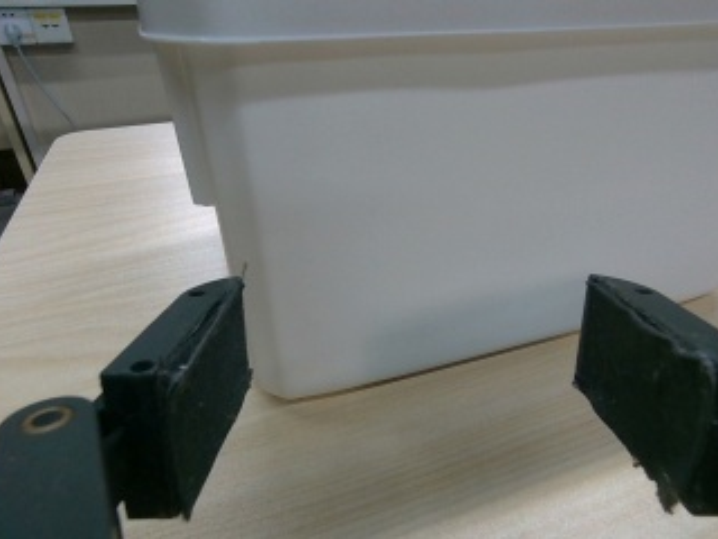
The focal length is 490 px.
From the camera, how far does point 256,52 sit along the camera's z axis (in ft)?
0.340

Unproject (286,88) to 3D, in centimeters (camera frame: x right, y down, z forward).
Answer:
(-1.6, -4.1, 11.0)

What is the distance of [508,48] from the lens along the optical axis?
0.118 meters

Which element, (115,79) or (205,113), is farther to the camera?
(115,79)

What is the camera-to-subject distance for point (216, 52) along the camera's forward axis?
0.103 metres

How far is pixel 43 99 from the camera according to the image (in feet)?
4.534

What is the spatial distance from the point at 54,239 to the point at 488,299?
24.7 cm

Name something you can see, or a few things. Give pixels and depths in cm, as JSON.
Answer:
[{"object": "bin", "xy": [483, 212], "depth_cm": 14.6}]

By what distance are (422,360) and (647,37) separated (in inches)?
4.69

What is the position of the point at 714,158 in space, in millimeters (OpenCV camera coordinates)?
(123, -38, 163)

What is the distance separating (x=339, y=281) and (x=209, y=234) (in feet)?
0.521

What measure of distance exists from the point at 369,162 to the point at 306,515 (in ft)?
0.323

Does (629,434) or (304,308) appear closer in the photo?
(629,434)

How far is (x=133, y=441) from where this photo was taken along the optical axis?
0.068 meters

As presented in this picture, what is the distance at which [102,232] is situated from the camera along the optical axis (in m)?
0.286

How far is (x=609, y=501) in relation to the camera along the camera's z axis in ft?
0.436

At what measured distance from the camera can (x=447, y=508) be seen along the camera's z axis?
5.36 inches
